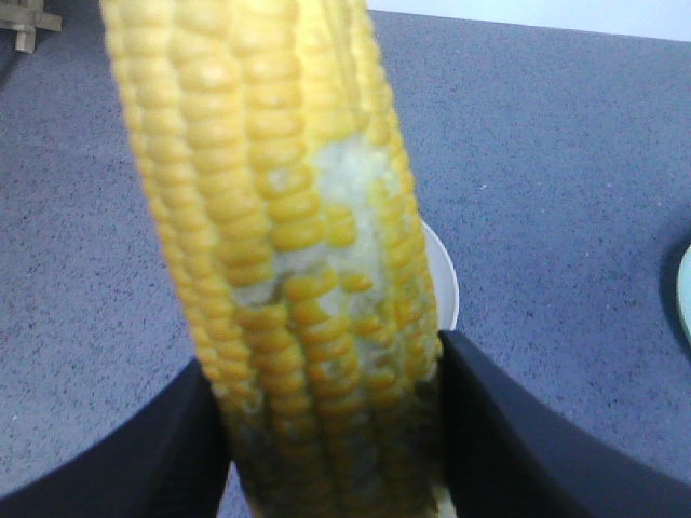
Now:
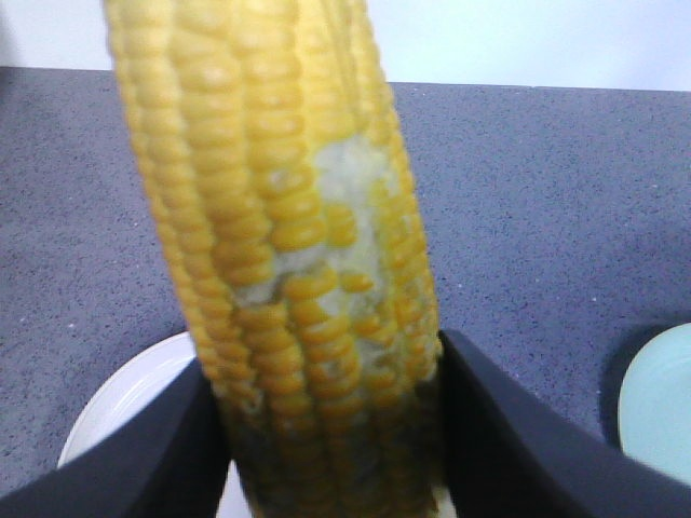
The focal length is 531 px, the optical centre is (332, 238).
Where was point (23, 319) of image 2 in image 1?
hidden
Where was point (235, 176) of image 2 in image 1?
moved
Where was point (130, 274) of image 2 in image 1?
hidden
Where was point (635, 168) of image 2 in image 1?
out of view
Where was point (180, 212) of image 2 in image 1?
moved
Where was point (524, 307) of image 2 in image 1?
[597, 204]
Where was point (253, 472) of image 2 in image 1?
on the gripper
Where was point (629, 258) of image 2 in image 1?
out of view
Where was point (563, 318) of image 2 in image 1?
[631, 215]
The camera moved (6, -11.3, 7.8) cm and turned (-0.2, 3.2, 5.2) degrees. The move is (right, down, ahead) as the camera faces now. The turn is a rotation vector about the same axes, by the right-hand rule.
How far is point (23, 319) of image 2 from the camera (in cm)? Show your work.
In image 1: hidden, so can't triangulate
Depth ~ 42.7 cm
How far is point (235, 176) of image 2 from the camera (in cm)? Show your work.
In image 1: it moved, so can't triangulate
Depth ~ 7.5 cm
